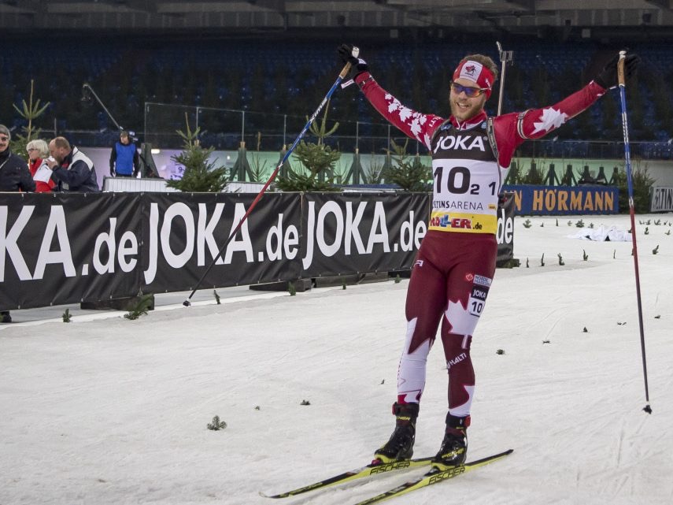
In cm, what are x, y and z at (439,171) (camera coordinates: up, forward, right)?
(44, 584, 57)

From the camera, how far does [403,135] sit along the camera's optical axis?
31.9 metres

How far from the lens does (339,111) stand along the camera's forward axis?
4160 cm

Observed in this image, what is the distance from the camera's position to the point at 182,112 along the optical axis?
23.6 meters

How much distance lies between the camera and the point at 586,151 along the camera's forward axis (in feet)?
123

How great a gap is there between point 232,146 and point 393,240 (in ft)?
33.6

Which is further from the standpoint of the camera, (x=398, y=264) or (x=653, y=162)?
(x=653, y=162)

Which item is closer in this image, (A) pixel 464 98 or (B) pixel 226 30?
(A) pixel 464 98

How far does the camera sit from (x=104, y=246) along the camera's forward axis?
11222mm

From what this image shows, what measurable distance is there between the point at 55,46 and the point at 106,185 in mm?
32117

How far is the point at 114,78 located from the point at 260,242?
36156 mm

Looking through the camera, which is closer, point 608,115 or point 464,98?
point 464,98

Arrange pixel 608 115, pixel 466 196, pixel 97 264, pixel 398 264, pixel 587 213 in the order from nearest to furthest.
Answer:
pixel 466 196
pixel 97 264
pixel 398 264
pixel 587 213
pixel 608 115

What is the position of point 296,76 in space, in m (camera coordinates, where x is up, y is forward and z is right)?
(7.77, 47.04, -1.77)

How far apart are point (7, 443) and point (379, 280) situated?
9905 millimetres

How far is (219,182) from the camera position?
15.1 metres

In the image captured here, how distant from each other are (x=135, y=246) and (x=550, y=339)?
15.0ft

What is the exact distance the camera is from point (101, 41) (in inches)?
2035

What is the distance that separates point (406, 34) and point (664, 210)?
1634cm

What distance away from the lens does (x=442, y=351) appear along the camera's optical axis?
962cm

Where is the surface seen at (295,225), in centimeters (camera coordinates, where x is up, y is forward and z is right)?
(34, 1373, -53)

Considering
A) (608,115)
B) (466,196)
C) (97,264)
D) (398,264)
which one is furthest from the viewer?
(608,115)

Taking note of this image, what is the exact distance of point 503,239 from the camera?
17.4m
